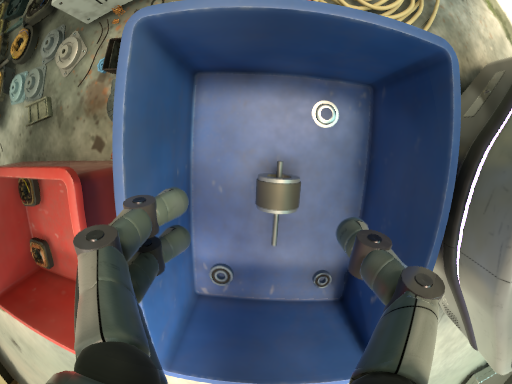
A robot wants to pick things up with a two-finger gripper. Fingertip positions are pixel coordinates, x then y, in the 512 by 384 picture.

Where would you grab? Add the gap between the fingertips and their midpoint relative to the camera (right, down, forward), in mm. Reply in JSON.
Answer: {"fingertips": [[275, 215], [279, 167]], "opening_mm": 66, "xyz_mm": [29, 0, 320]}

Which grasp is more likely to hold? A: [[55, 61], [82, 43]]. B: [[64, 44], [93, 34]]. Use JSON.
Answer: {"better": "A", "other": "finger_hits_object"}

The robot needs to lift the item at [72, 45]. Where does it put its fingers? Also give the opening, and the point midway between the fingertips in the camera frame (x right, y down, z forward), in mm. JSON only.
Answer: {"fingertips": [[64, 72], [69, 35]], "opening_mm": 81, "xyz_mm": [-365, -267, 299]}

